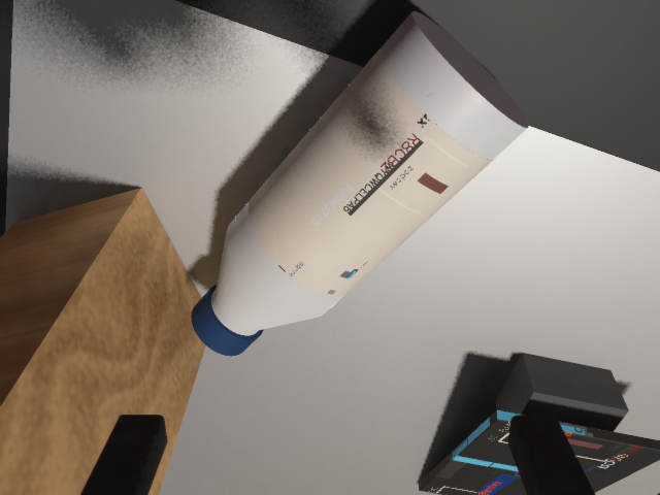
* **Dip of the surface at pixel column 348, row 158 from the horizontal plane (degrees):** 38°
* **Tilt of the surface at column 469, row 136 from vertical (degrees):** 77°
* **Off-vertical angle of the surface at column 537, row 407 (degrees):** 90°
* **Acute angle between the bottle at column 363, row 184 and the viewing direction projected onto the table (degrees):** 35°
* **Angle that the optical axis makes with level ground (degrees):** 56°
